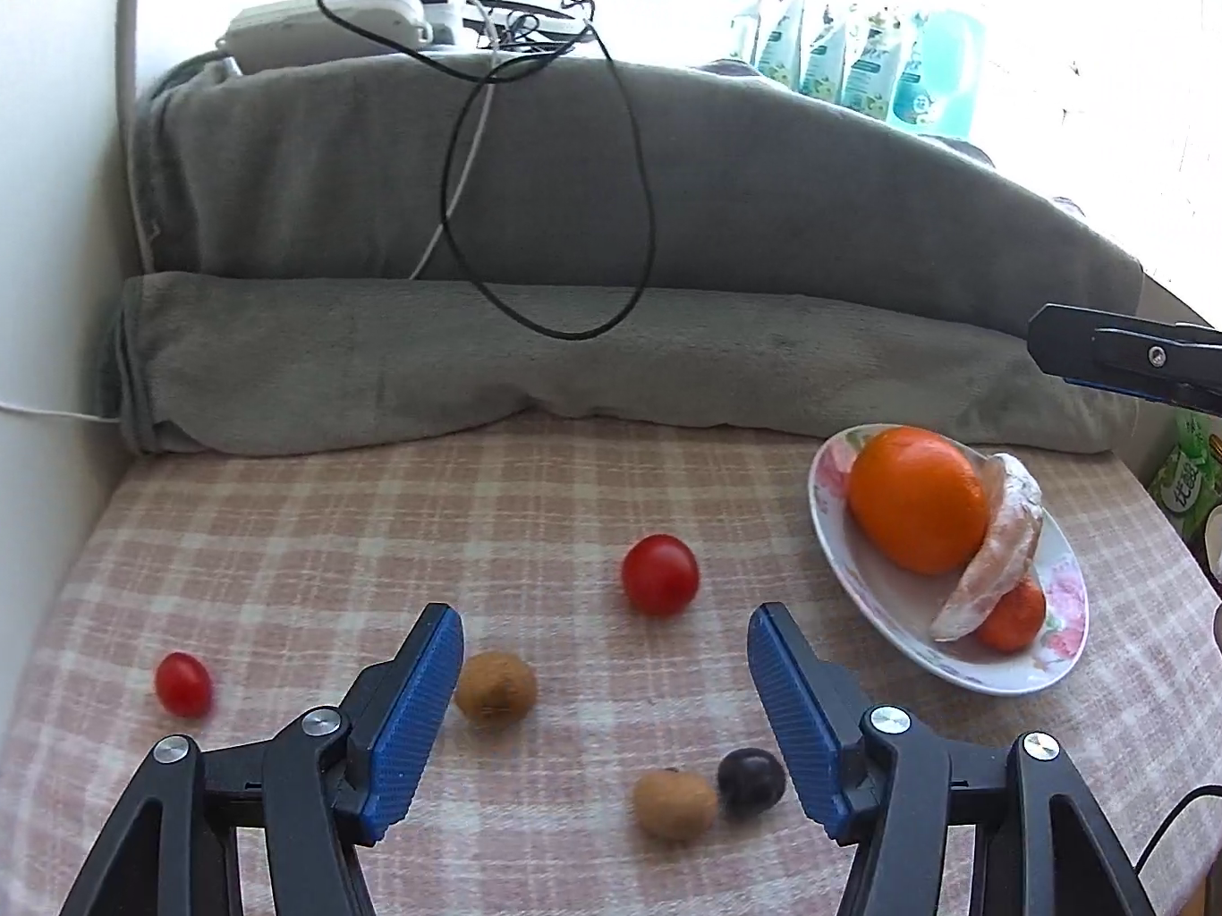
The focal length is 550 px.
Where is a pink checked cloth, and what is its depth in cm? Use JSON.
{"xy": [347, 520], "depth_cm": 24.0}
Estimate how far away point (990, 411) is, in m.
0.35
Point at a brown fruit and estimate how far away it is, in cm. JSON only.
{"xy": [495, 684], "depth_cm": 17.1}
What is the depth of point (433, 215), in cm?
27.2
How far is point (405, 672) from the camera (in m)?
0.09
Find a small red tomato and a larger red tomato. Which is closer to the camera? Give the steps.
Small red tomato: pixel (182, 682), depth ~ 15.0 cm
Larger red tomato: pixel (659, 576), depth ~ 21.4 cm
Depths: 15.0 < 21.4
Closer to the camera: small red tomato
